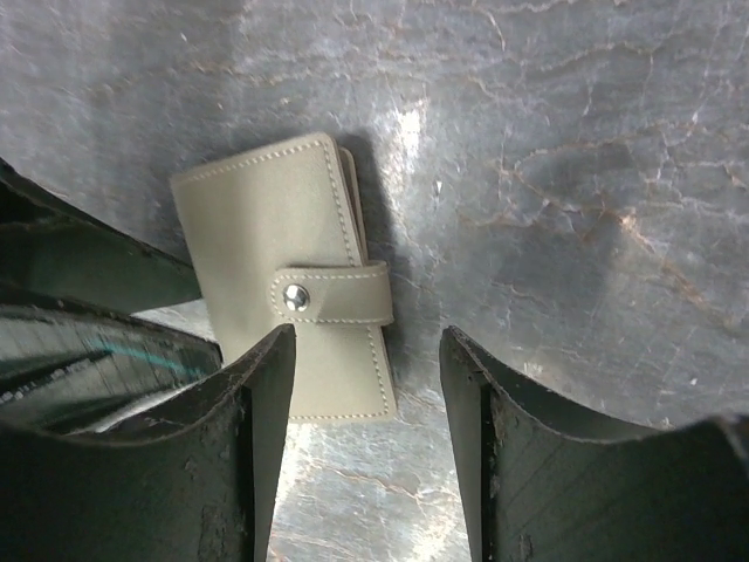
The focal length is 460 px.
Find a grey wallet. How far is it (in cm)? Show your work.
Position in the image: (272, 221)
Edge pixels: (255, 150), (337, 419)
Apparent size = √((337 − 255)² + (419 − 150)²) = 281 px
Physical size ≈ 10.4 cm
Depth = focal length × physical size / apparent size = 460 × 10.4 / 281 = 17.0 cm
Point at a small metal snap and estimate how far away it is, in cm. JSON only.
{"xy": [295, 293], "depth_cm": 15.8}
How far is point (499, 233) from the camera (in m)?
0.152
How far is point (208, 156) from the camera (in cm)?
18.7
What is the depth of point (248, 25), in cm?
16.4
